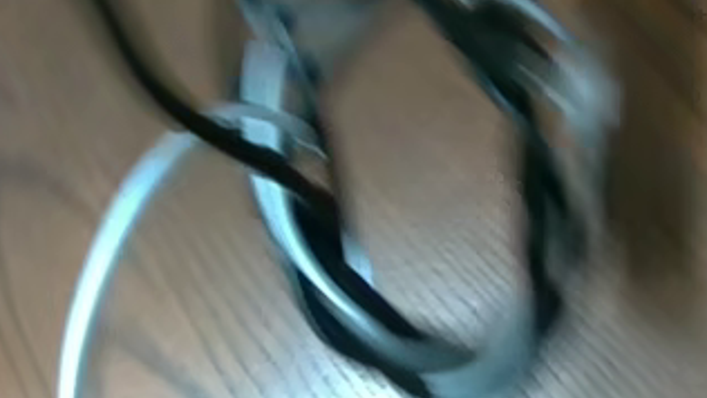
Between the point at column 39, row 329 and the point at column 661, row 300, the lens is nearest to the point at column 661, row 300.
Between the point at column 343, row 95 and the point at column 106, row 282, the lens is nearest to the point at column 343, row 95.
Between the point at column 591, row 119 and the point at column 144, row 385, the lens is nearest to the point at column 591, row 119.
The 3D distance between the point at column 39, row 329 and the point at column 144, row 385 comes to 7.2 cm.
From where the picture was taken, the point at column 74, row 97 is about 35.8 cm away.
